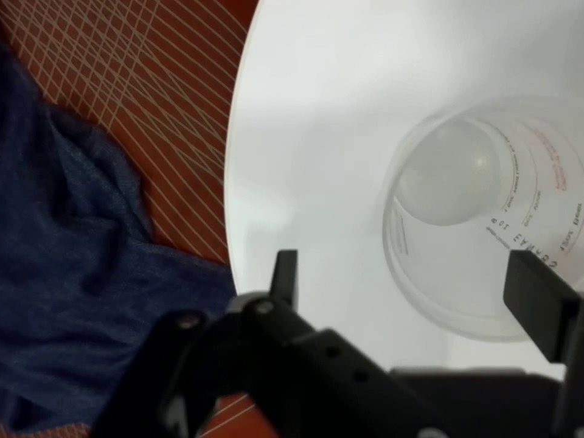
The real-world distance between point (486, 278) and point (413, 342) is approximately 6.4 centimetres.
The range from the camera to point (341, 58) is 25.1 centimetres.
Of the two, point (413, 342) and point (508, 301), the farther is point (413, 342).
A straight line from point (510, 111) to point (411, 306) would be 13.3 centimetres long.
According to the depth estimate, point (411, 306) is 28.6 centimetres from the camera.
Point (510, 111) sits 24.7 centimetres from the camera.
